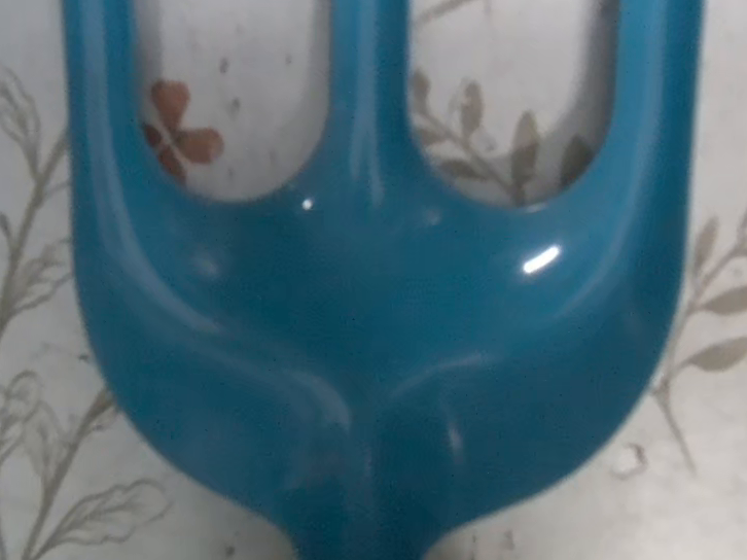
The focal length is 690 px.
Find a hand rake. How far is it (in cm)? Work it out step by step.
Location: (368, 312)
Endpoints: (86, 332), (670, 332)
Size in pixels = 670 - 86 = 584 px
Physical size ≈ 6.9 cm
Depth = focal length × physical size / size in pixels = 690 × 6.9 / 584 = 8.2 cm
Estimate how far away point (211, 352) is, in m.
0.084
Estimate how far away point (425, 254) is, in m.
0.080
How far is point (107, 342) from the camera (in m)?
0.085
